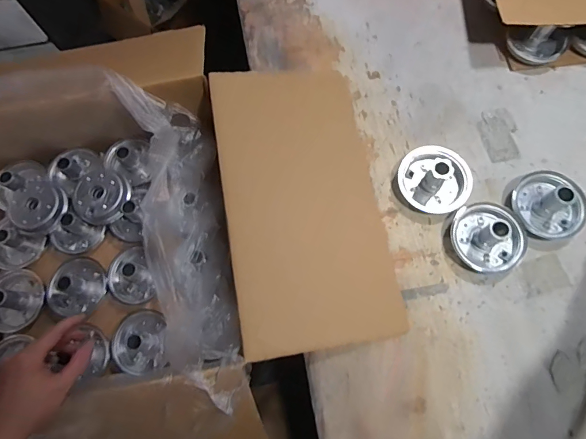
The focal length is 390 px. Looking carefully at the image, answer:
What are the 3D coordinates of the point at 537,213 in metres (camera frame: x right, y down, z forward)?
(0.335, -0.009, 0.536)

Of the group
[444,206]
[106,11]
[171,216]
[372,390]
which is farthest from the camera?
[106,11]

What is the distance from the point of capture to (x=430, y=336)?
1.648 feet

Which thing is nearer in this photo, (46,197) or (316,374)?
(316,374)

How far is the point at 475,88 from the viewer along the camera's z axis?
607 millimetres

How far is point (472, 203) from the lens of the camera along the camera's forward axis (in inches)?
21.15

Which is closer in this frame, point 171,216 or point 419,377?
point 419,377

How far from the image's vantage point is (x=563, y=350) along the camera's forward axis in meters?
0.489

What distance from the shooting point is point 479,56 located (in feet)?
2.039

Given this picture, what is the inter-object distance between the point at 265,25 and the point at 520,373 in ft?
2.100

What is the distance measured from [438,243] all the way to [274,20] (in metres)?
0.460

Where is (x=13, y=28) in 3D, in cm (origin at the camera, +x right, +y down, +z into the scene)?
(-67.8, -46.4, 94.4)

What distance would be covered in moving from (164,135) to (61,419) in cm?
39.1

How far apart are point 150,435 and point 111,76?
18.75 inches

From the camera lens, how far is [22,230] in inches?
25.06

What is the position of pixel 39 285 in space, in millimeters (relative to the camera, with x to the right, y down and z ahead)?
(-415, 107, 649)

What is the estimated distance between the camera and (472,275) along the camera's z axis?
521 millimetres

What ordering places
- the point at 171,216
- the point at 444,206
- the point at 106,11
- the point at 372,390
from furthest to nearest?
the point at 106,11 → the point at 171,216 → the point at 444,206 → the point at 372,390

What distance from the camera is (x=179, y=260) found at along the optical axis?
57.8 centimetres

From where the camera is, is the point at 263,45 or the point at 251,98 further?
the point at 263,45

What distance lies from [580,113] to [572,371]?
385 mm

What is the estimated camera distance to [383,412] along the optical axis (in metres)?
0.484

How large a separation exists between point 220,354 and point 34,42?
0.994 metres
